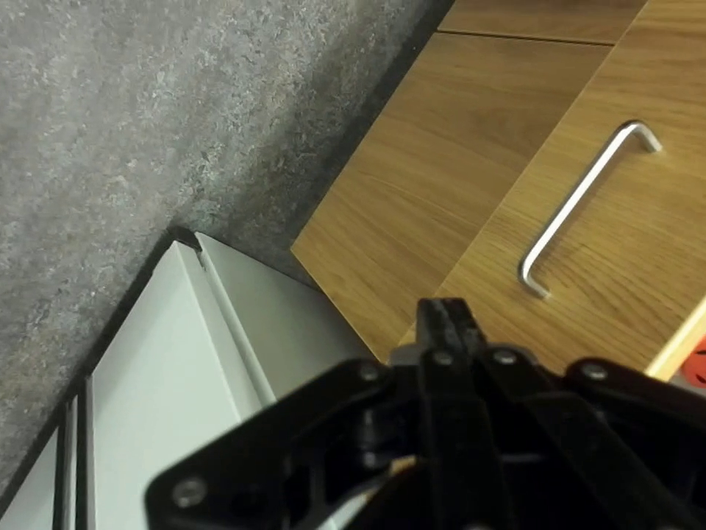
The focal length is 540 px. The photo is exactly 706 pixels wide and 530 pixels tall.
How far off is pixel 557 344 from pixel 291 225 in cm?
80.4

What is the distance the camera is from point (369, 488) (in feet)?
0.392

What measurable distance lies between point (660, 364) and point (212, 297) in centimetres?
58.6

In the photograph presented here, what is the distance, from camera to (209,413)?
546 mm

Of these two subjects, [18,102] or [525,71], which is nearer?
[525,71]

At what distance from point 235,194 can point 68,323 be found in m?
0.376

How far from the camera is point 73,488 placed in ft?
2.323

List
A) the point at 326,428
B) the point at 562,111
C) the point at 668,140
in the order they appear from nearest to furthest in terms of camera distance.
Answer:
1. the point at 326,428
2. the point at 668,140
3. the point at 562,111

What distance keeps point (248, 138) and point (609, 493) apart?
948 millimetres

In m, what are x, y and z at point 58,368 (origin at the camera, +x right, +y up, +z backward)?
(-0.537, -0.188, -0.970)

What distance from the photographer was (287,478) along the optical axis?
95 millimetres

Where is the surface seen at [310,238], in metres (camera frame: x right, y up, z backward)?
(-0.076, 0.048, -0.965)

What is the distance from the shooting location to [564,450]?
0.295ft

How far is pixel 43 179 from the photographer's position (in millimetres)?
856

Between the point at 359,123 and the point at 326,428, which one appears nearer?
the point at 326,428

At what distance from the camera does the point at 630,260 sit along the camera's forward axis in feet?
0.942

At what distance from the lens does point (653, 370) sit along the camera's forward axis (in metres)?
0.257

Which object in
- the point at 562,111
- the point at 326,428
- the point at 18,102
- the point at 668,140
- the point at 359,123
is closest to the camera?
the point at 326,428

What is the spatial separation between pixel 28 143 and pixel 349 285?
0.549m

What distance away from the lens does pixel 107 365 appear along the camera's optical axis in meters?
0.852

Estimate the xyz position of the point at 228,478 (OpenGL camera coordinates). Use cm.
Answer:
(-2.1, -3.5, -8.8)

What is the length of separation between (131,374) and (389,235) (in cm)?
41.6

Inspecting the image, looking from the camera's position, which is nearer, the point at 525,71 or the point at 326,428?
the point at 326,428
